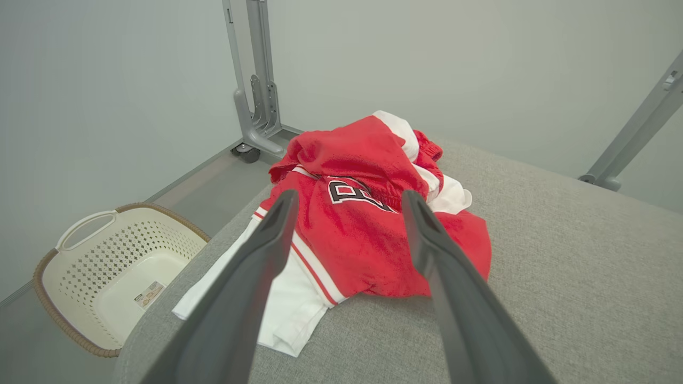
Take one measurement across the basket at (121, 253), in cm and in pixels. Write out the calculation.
Physical span: about 25.0 cm
Endpoints: (62, 329), (159, 206)
Span in the image = sqrt((159 - 62)^2 + (329 - 206)^2) = 157 px
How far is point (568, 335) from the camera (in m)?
0.202
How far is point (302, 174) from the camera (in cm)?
28.4
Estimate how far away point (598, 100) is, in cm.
47.9
